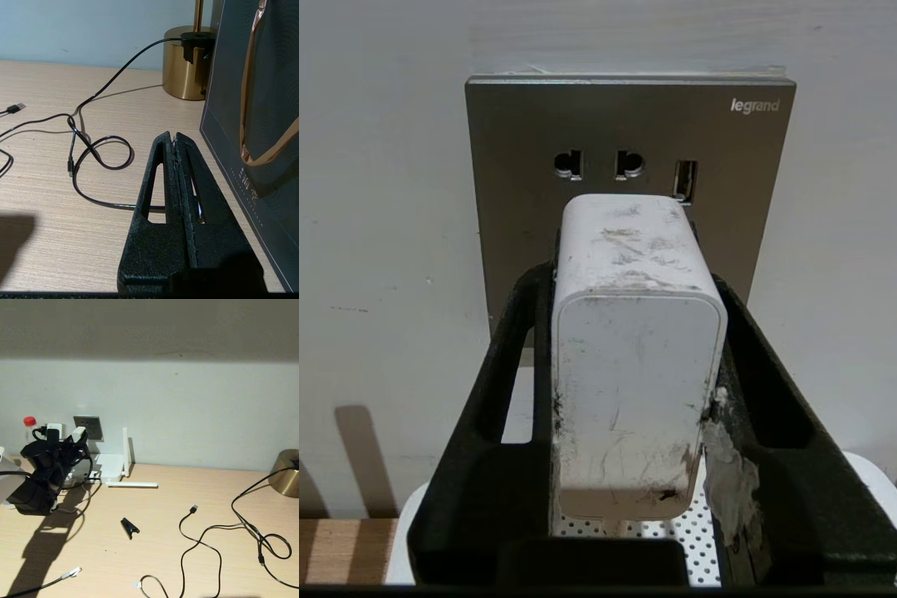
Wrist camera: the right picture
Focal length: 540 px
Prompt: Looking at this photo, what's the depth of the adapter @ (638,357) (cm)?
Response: ~9.4 cm

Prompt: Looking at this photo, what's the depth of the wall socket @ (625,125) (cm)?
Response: ~15.2 cm

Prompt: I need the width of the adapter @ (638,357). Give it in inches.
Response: ~1.2 in

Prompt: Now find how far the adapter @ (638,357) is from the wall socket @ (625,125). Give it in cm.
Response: ~8.3 cm

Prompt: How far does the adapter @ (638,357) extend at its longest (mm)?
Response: ~70 mm

